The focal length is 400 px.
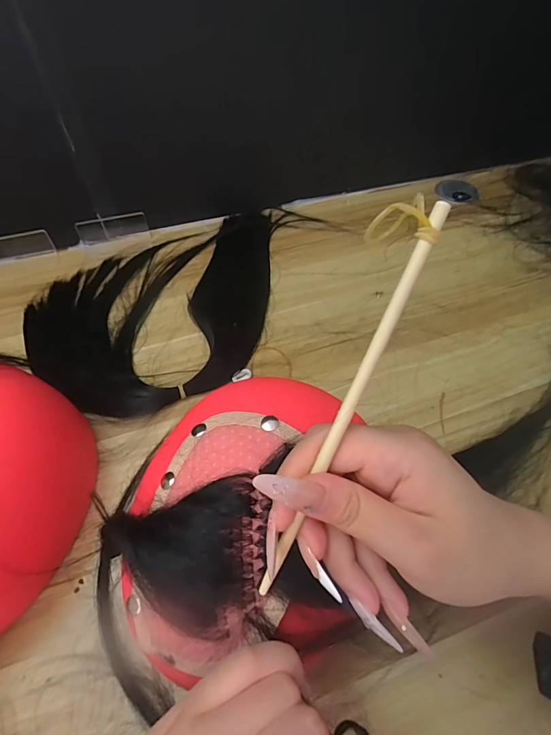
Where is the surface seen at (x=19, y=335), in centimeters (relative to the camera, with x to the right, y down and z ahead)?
(-26.4, -3.3, 41.1)

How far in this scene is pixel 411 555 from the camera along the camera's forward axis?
154mm

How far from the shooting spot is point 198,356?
396 mm

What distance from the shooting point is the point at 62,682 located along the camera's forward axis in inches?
9.95

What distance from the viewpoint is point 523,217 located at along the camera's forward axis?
517 millimetres

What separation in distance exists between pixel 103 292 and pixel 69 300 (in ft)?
0.12

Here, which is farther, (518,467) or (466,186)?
(466,186)

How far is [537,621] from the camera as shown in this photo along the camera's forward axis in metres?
0.25

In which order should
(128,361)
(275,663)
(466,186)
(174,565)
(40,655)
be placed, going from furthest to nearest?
(466,186), (128,361), (40,655), (174,565), (275,663)

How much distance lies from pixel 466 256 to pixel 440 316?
4.53 inches

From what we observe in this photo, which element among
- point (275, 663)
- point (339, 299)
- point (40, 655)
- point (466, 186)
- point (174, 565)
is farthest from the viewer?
point (466, 186)

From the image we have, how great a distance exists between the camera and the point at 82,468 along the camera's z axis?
0.998 ft

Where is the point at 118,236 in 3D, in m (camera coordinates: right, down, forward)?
(-0.194, -0.162, 0.494)

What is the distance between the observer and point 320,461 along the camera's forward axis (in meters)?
0.17

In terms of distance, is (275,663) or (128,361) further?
(128,361)

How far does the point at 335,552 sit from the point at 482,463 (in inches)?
8.37

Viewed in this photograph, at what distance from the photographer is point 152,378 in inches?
15.01

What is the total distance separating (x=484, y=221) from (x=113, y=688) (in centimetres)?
61.0

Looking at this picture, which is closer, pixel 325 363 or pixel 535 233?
pixel 325 363

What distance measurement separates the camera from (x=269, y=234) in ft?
1.67

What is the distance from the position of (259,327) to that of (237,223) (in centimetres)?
17.5

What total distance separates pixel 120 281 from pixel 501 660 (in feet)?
1.57

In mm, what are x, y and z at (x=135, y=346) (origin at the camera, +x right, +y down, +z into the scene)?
(-143, -21, 406)
